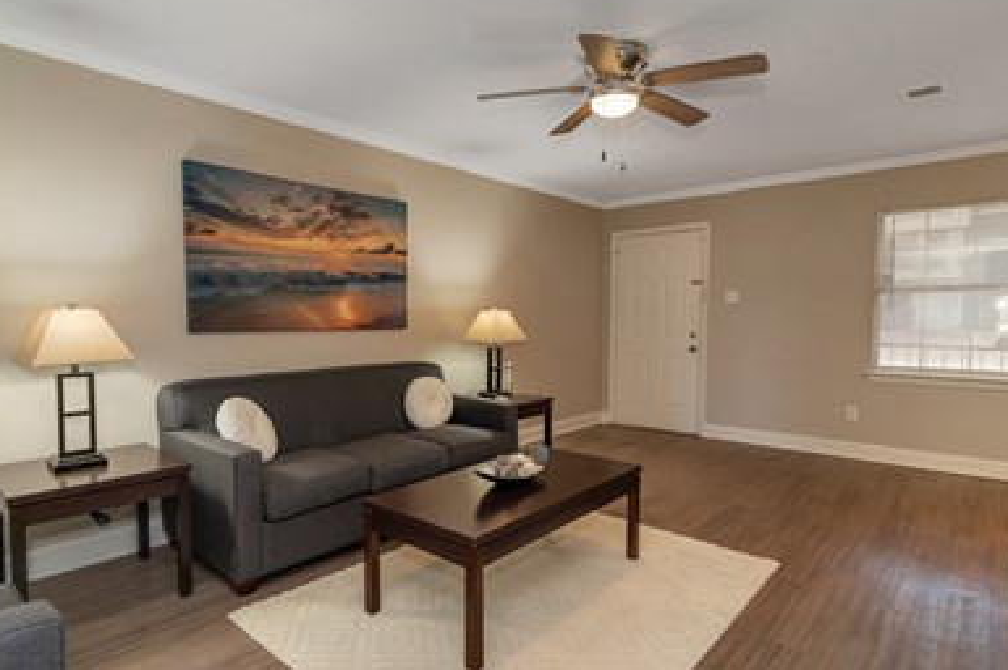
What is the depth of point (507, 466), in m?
2.600
